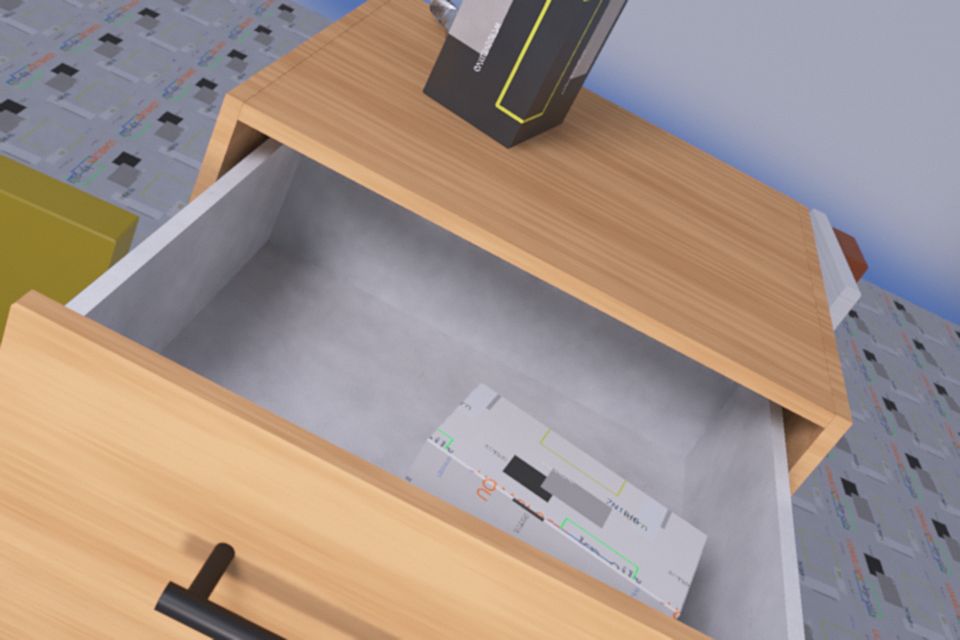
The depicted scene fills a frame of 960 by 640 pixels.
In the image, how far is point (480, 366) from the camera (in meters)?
0.653

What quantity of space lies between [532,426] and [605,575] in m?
0.085

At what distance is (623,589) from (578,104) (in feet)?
1.291

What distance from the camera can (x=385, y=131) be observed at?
0.553m

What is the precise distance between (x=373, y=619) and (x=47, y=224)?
5.560 ft

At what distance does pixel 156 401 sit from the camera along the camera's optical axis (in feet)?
1.150

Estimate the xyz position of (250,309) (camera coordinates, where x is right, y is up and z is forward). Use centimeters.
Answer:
(-13.3, 0.6, 59.6)

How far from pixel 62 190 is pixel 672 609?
1757mm

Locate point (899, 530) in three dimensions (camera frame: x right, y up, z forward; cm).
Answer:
(143.5, -72.0, 352.5)

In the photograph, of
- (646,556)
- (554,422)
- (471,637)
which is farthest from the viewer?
(554,422)

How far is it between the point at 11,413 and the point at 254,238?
26.6 centimetres

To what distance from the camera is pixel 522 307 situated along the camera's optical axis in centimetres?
64.6

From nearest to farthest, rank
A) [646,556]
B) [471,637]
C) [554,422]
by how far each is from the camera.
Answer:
[471,637] → [646,556] → [554,422]

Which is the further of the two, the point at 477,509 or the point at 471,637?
the point at 477,509

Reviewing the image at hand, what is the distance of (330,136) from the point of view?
519mm

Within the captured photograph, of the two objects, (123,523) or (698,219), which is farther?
(698,219)

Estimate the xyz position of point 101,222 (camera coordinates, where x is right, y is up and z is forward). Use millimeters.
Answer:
(-699, 180, 1902)

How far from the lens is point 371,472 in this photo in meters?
0.355

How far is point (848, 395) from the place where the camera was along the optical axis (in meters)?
4.206

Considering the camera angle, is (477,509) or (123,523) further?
(477,509)

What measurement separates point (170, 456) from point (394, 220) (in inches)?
11.85

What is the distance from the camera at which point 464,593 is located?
363 mm

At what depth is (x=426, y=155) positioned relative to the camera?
1.810 feet
